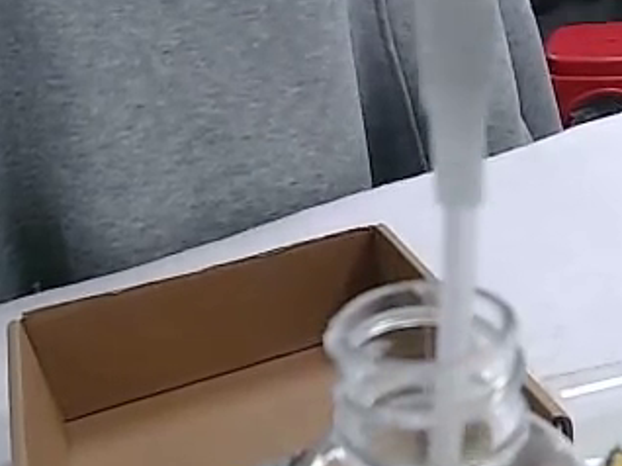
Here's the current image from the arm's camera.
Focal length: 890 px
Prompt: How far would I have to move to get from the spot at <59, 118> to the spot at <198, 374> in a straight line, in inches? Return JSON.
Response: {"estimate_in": 6.9}

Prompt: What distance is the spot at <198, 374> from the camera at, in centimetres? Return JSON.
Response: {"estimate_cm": 38.1}

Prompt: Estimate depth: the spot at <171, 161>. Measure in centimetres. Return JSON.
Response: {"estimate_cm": 51.2}

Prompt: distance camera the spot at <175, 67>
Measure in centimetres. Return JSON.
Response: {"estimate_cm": 49.4}

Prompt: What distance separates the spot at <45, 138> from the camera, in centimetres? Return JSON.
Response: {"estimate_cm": 48.3}

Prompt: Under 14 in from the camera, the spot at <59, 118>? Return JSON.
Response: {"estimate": false}

